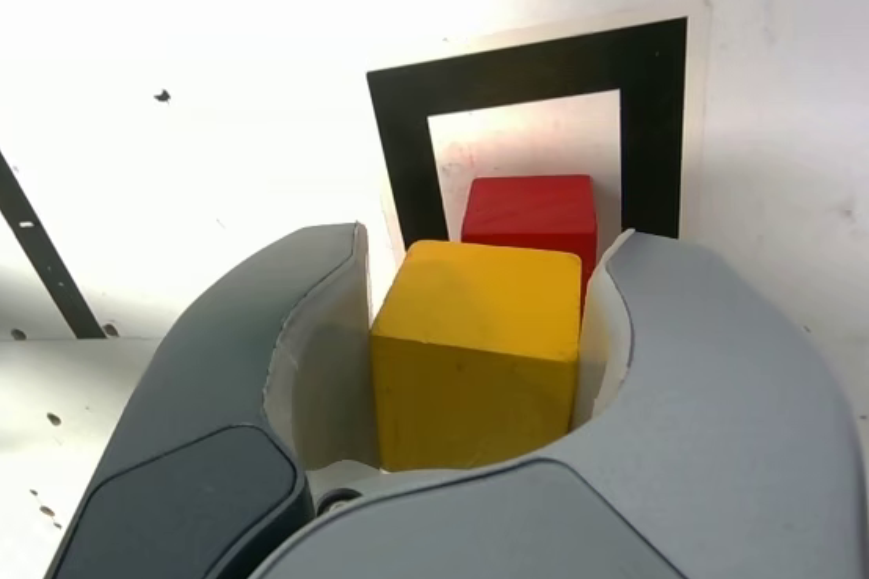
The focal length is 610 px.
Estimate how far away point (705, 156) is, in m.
0.19
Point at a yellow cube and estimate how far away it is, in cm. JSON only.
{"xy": [480, 410], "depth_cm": 11.7}
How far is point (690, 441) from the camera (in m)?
0.06
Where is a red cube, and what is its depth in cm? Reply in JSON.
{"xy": [529, 211], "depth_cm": 19.1}
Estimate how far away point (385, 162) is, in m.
0.22
